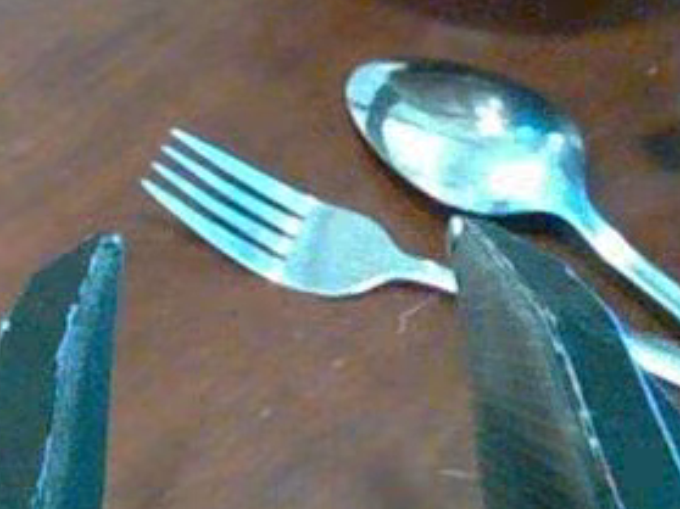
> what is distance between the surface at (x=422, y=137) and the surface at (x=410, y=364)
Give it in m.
Somewhere around 0.058m.
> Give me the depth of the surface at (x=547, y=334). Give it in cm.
It's roughly 8.9cm from the lens.
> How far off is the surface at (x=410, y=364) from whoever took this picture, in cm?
About 22.1cm from the camera.
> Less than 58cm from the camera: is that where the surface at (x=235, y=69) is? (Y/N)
Y
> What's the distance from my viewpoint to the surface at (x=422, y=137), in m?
The surface at (x=422, y=137) sits about 0.248m away.
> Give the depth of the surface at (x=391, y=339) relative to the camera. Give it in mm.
Its depth is about 224mm.
